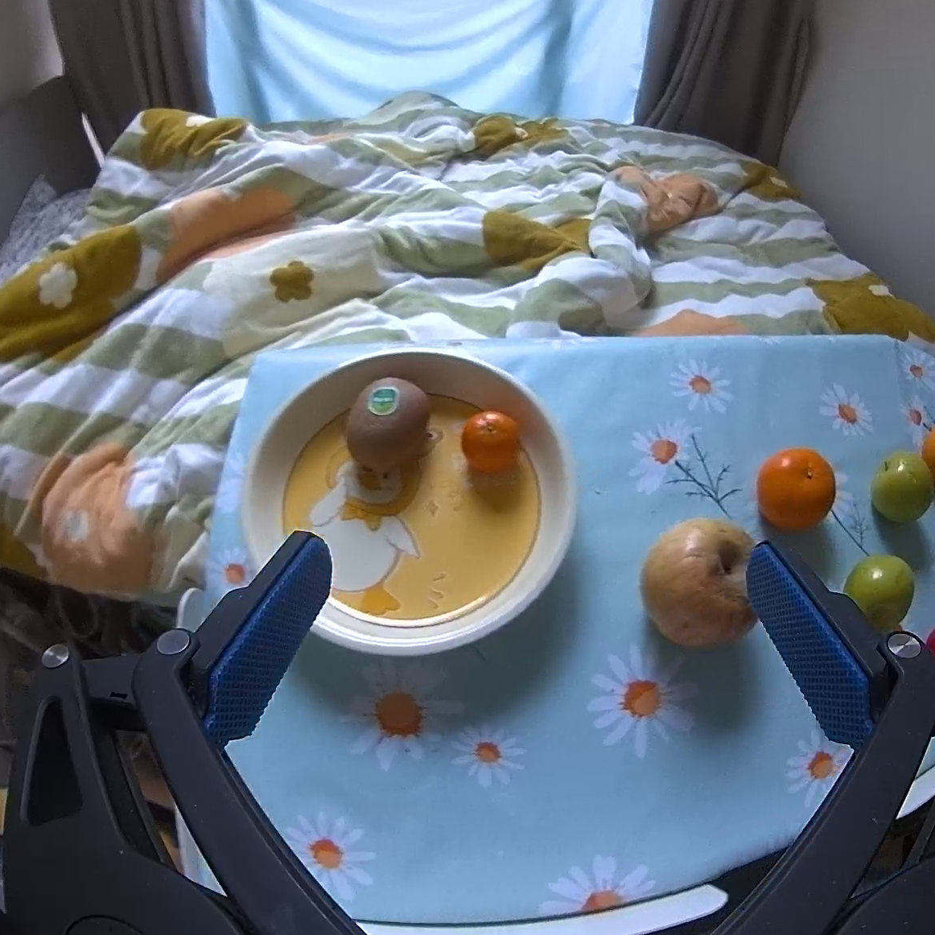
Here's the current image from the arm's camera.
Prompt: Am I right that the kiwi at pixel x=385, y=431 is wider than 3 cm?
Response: yes

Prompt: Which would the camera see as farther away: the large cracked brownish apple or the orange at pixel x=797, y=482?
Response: the orange

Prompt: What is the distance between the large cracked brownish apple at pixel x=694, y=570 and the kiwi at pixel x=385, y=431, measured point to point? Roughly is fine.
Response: about 19 cm

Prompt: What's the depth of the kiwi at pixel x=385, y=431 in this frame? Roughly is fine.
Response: about 28 cm

